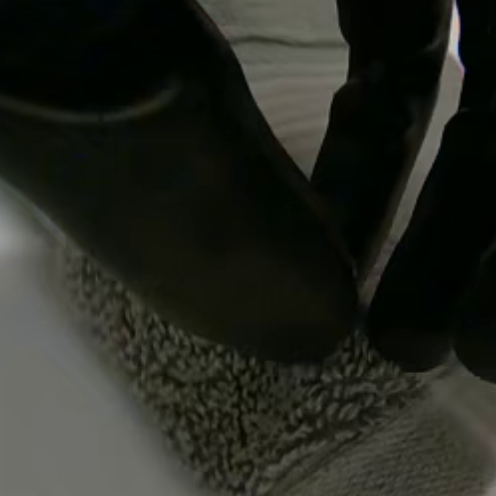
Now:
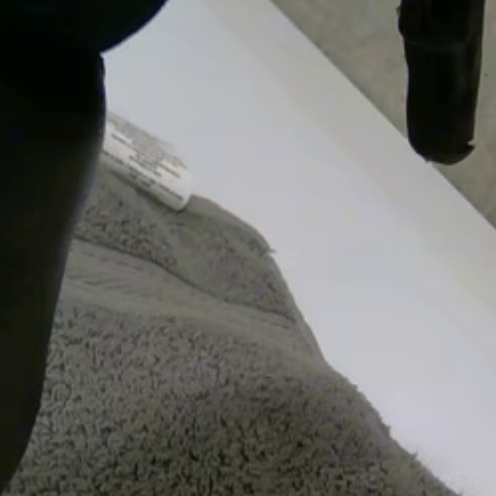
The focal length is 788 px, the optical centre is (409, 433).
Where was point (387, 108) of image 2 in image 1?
out of view
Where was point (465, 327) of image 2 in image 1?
out of view
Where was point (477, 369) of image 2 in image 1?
out of view
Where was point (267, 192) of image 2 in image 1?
out of view
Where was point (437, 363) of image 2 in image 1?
out of view
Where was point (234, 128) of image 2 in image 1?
out of view
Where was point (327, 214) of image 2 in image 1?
out of view
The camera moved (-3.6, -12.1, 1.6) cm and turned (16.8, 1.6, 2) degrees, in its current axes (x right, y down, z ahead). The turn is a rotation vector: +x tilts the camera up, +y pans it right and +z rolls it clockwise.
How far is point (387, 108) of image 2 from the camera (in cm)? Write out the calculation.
In image 1: out of view, so can't triangulate
Estimated depth ≈ 73.2 cm
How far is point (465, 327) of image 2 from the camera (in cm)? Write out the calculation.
In image 1: out of view, so can't triangulate
Estimated depth ≈ 48.5 cm
